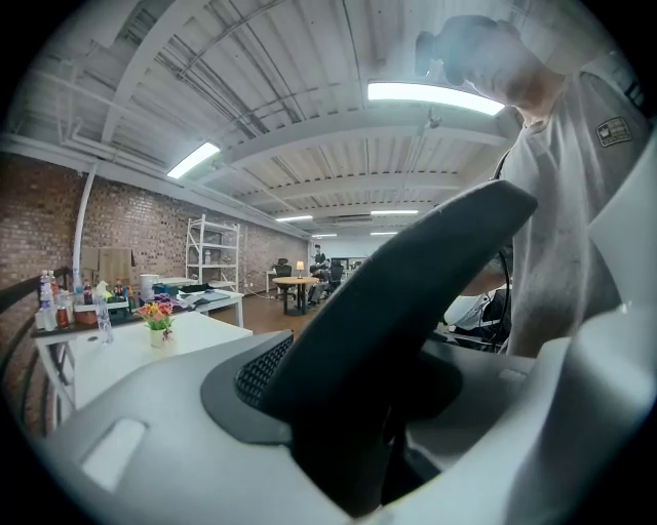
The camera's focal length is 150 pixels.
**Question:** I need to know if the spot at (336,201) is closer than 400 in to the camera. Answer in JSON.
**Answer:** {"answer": true}

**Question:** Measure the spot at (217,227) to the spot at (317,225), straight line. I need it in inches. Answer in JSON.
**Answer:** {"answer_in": 113.0}

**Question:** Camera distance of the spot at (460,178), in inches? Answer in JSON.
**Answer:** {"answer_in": 95.3}

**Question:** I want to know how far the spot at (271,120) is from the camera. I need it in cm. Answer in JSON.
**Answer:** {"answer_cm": 155.2}

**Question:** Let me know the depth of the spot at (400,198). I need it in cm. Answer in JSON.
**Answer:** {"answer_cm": 408.3}

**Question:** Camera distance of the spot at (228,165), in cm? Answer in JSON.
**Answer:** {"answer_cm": 196.8}

